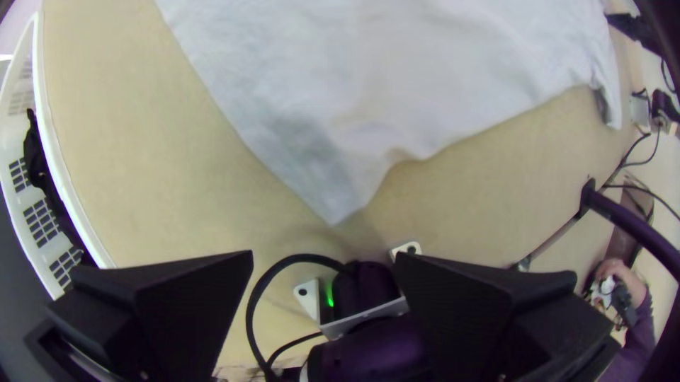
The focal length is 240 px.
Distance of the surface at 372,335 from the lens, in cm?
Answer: Approx. 12.6 centimetres.
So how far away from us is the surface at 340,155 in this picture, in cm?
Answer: Approx. 16.6 centimetres.
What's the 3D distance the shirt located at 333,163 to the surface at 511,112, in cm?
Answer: Approx. 16.4 centimetres.
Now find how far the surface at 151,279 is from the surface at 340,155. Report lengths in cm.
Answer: Approx. 13.9 centimetres.
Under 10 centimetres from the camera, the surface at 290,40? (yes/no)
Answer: No.
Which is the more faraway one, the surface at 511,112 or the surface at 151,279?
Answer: The surface at 511,112.
